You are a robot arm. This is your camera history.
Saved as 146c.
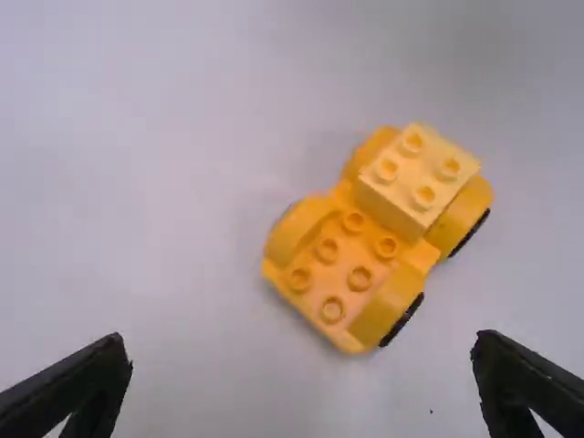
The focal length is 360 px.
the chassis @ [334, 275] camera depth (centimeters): 13.8
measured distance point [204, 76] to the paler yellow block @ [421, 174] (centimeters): 14.6
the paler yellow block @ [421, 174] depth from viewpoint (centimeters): 13.7
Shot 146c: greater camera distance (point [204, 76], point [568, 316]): point [204, 76]
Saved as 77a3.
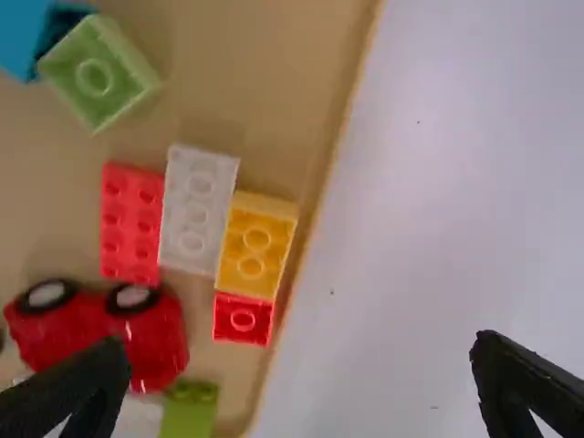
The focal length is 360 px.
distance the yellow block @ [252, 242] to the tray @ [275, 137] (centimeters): 4.9
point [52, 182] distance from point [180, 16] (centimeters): 10.2
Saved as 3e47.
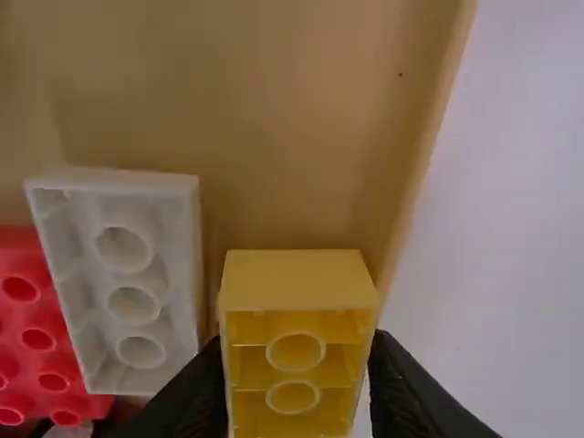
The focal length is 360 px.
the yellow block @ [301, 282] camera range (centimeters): 7.3
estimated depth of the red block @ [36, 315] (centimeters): 8.6
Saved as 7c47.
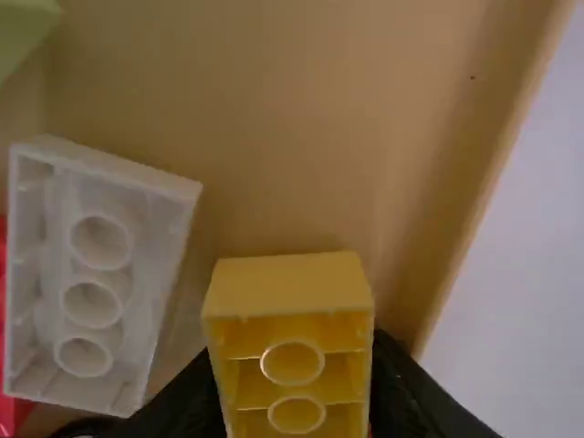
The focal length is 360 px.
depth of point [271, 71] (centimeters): 7.0
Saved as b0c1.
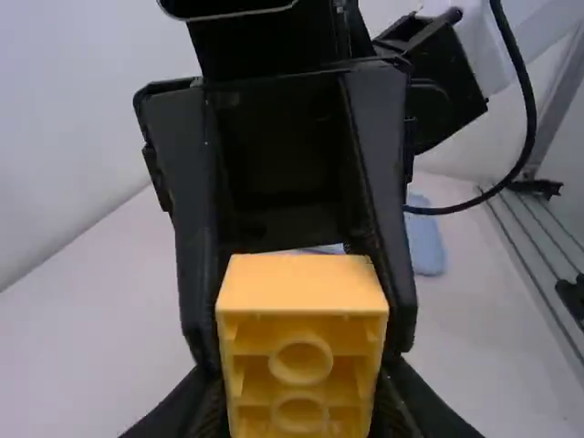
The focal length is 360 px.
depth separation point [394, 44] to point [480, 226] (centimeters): 49.5
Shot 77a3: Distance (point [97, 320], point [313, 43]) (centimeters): 17.0
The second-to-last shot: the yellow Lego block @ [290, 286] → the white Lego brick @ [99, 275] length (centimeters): 4.1
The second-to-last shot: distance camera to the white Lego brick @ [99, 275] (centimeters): 7.6
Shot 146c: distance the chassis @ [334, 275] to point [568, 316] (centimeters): 10.4
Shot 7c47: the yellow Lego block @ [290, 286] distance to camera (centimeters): 7.2
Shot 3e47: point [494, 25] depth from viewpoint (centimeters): 6.9
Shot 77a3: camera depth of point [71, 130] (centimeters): 16.1
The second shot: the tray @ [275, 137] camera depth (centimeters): 16.2
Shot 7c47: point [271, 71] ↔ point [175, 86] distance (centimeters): 1.9
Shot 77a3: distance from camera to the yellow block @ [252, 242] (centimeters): 16.0
